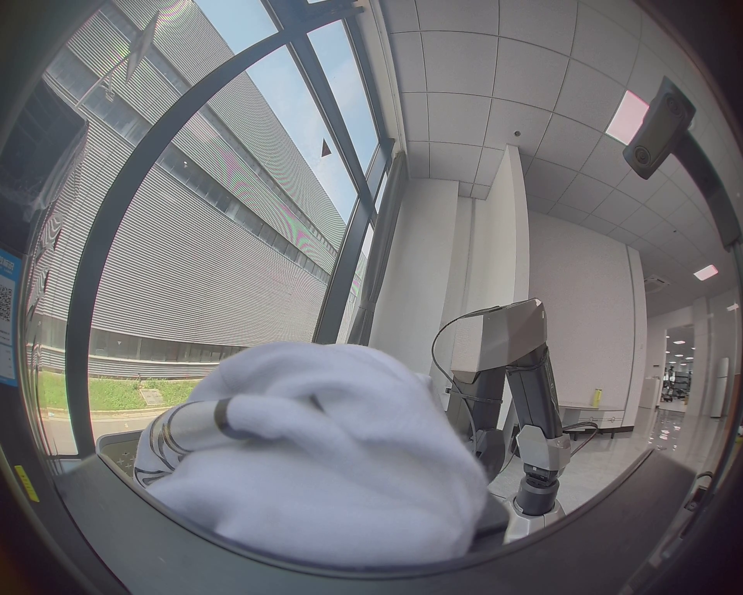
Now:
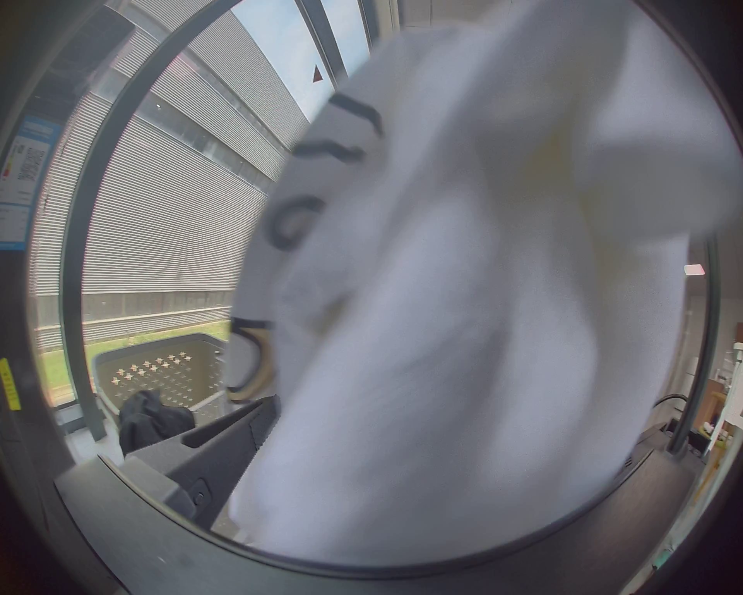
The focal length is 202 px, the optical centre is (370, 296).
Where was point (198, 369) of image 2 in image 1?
hidden
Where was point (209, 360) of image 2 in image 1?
hidden
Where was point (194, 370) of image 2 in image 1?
hidden
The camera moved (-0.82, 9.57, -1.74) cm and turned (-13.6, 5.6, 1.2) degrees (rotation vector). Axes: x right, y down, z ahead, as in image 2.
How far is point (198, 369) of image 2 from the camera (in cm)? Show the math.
Same point in image 1: hidden, so can't triangulate
Estimated depth: about 34.2 cm
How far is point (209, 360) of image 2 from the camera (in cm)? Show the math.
Same point in image 1: hidden, so can't triangulate
Estimated depth: about 36.0 cm
